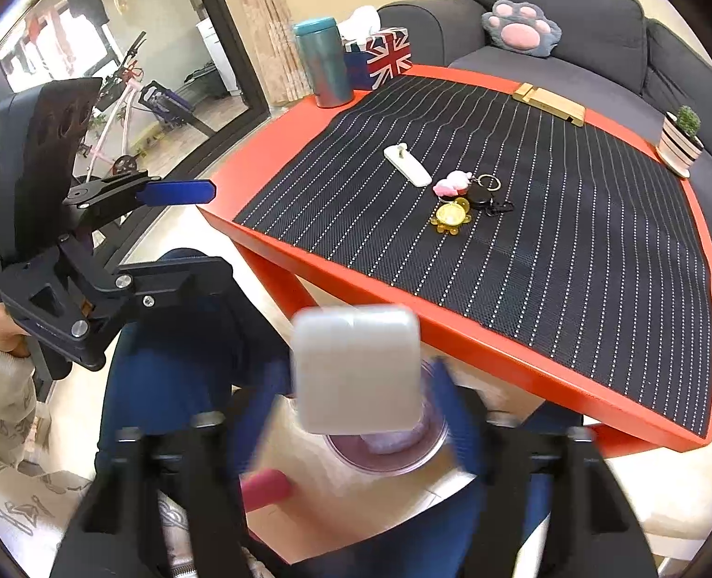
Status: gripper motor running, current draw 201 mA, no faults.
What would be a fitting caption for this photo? A gripper holds a white rounded object beside a red table in a living room.
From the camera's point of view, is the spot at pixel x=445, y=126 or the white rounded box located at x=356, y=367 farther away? the spot at pixel x=445, y=126
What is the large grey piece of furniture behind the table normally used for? Sitting or lounging
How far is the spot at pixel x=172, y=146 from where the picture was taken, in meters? about 1.697m
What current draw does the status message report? The reported current draw is 201 mA.
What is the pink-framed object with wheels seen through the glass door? It is a bicycle.
